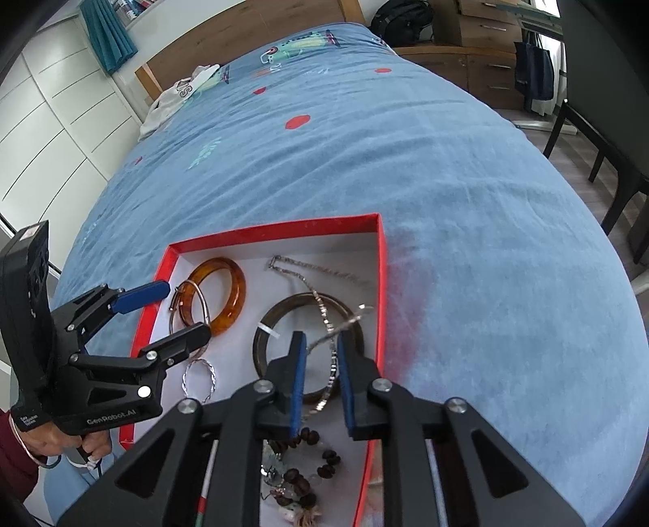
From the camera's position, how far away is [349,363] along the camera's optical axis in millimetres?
93

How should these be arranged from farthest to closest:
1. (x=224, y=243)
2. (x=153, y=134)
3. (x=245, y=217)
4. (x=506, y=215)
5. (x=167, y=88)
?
(x=167, y=88) → (x=153, y=134) → (x=245, y=217) → (x=224, y=243) → (x=506, y=215)

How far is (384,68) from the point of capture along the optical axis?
1.452 feet

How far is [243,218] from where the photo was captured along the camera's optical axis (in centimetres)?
24.5

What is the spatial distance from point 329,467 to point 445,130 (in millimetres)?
327

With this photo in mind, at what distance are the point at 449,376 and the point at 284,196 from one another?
21.3cm

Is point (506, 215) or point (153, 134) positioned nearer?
point (506, 215)

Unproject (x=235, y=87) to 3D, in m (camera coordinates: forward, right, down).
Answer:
(0.740, -0.341, -0.735)

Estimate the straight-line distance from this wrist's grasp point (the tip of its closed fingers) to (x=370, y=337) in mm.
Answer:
32

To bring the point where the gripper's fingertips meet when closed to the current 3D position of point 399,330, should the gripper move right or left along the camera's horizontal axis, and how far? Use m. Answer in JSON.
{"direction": "right", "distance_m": 0.045}

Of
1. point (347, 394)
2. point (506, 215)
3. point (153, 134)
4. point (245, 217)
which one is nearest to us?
point (347, 394)

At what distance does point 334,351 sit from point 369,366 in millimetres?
58

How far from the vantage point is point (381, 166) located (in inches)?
8.51

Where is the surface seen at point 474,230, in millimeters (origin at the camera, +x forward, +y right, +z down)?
(152, 110, -30)

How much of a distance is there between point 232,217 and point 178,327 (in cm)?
12.8

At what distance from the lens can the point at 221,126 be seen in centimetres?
46.8

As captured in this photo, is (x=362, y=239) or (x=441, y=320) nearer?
(x=441, y=320)

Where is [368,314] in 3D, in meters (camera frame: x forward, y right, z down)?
(0.151, 0.029, 0.026)

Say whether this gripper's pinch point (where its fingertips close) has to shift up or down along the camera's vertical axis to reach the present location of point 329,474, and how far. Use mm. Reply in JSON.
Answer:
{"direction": "down", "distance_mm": 77}

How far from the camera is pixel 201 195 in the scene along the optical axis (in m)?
0.305

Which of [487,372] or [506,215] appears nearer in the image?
[487,372]

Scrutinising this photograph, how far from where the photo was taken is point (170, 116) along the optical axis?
94.2cm

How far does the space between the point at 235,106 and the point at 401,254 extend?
0.645 metres

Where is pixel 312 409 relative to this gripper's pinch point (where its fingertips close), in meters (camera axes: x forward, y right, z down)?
(0.005, -0.007, 0.046)

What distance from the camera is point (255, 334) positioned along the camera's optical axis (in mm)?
164

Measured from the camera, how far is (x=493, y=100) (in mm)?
974

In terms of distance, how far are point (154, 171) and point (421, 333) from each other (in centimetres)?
65.3
